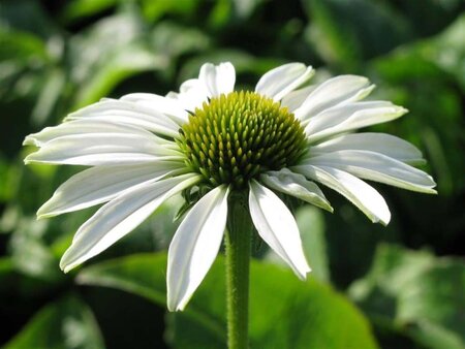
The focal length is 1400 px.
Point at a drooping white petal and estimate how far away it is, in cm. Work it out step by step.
Position in the image: (102, 150)
Opposite edges: (24, 160), (177, 152)
Apparent size = √((177 - 24)² + (160 - 152)²) = 153 px
Physical size ≈ 3.8 cm
Depth = focal length × physical size / apparent size = 1400 × 3.8 / 153 = 34.8 cm
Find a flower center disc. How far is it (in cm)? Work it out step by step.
Position in the image: (241, 138)
Opposite edges: (179, 145), (303, 132)
Apparent size = √((303 - 179)² + (145 - 132)²) = 125 px
Physical size ≈ 3.2 cm
Depth = focal length × physical size / apparent size = 1400 × 3.2 / 125 = 35.8 cm
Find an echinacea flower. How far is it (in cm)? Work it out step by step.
Position in the image: (223, 162)
Opposite edges: (28, 162), (409, 144)
Apparent size = √((409 - 28)² + (162 - 144)²) = 381 px
Physical size ≈ 9.6 cm
Depth = focal length × physical size / apparent size = 1400 × 9.6 / 381 = 35.3 cm
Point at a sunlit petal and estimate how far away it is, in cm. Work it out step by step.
Position in the image: (121, 218)
Opposite edges: (60, 261), (194, 175)
Apparent size = √((194 - 60)² + (261 - 175)²) = 159 px
Physical size ≈ 3.7 cm
Depth = focal length × physical size / apparent size = 1400 × 3.7 / 159 = 32.6 cm
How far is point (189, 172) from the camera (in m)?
0.35
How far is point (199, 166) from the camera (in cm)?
35.3
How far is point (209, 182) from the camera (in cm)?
34.9
